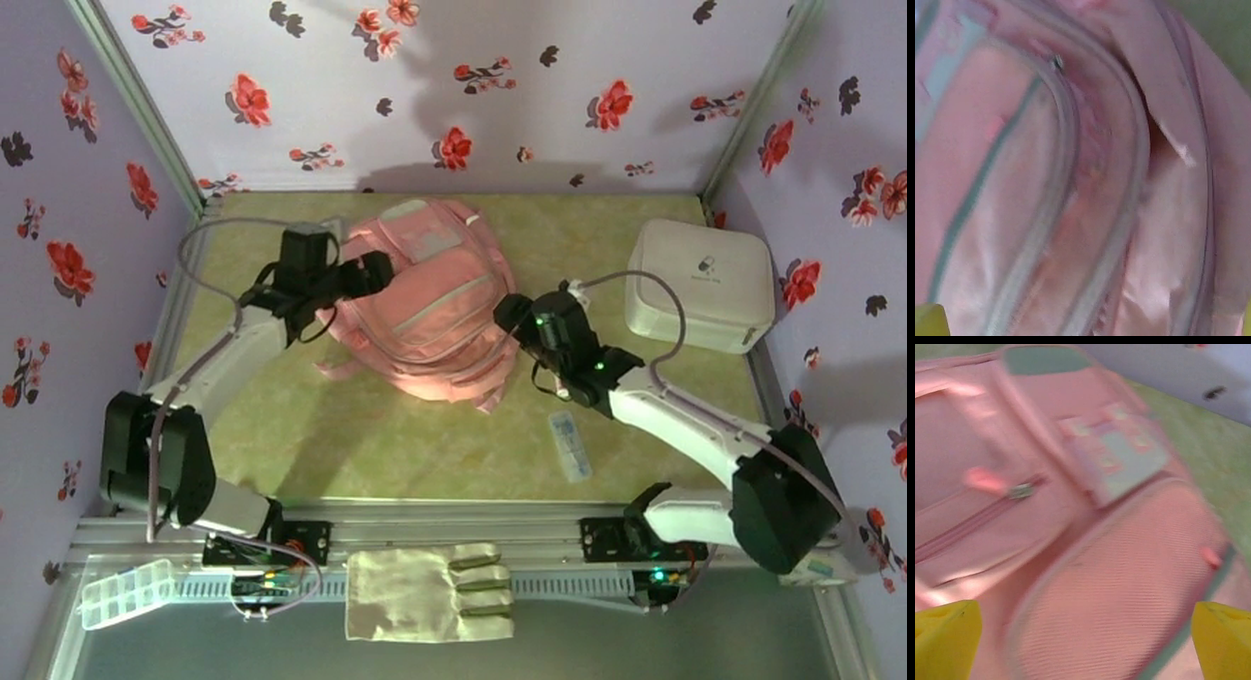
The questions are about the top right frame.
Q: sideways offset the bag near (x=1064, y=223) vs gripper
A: left: 1.3 cm
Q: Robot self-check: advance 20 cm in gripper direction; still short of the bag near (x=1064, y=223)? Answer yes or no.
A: no
